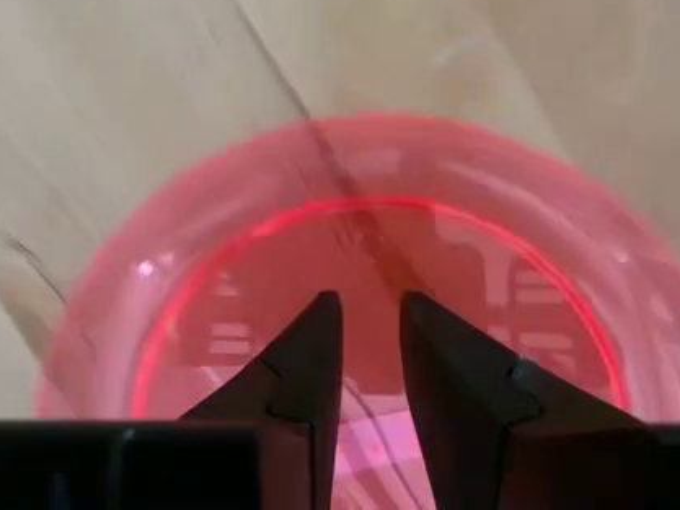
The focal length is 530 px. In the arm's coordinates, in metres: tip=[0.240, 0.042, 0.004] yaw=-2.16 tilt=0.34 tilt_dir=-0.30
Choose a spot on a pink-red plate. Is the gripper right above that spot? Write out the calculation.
Pink-red plate: pixel (462, 251)
Where the gripper would land: (380, 288)
Gap right in the picture ≈ 0.020 m
Gap up in the picture ≈ 0.010 m
Picture right, in the arm's axes = (cos(yaw), sin(yaw)) = (cos(-2.16), sin(-2.16)) = (-0.556, -0.831)
Picture up, in the arm's axes = (-sin(yaw), cos(yaw)) = (0.831, -0.556)
Move = gap right × picture right + gap up × picture up = 0.020 × (-0.556, -0.831) + 0.010 × (0.831, -0.556) = (-0.003, -0.022) m
Goal = tip + move = (0.240, 0.042) + (-0.003, -0.022) = (0.237, 0.020) m
Length of the move = √((-0.003)² + (-0.022)²) = 0.022 m
Lined up (within 0.02 m)? 0.022 ≥ 0.02, so no
